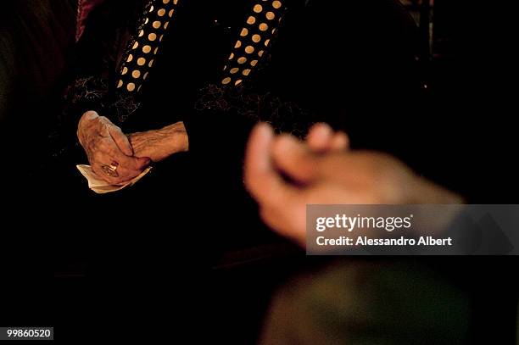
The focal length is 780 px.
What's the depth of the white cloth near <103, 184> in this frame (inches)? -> About 49.6 in from the camera.
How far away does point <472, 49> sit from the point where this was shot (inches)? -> 66.9 in from the camera.
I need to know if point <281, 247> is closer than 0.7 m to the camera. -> No
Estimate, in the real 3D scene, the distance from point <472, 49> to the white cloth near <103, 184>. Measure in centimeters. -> Roughly 88.8 cm in a straight line.
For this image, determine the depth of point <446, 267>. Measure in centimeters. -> I'd estimate 132.6 cm.
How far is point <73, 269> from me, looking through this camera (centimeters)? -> It's roughly 124.4 cm from the lens.
